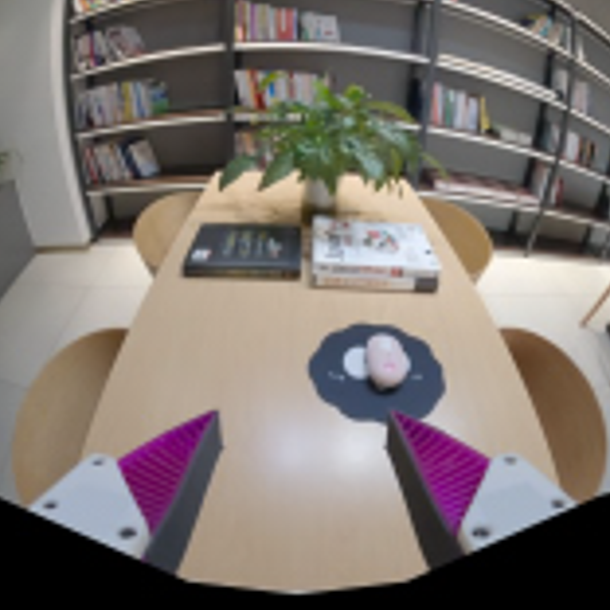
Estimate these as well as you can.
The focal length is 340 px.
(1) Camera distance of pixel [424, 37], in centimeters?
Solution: That's 153.1 cm.
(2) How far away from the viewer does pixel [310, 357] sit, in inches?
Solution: Around 21.5 in.
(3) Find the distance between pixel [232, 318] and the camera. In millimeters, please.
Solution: Maybe 607 mm.
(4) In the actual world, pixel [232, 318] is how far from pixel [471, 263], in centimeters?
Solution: My estimate is 73.1 cm.
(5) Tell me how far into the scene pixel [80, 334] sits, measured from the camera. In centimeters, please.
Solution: The camera is 155.9 cm from pixel [80, 334].
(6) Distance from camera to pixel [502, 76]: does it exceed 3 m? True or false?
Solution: false
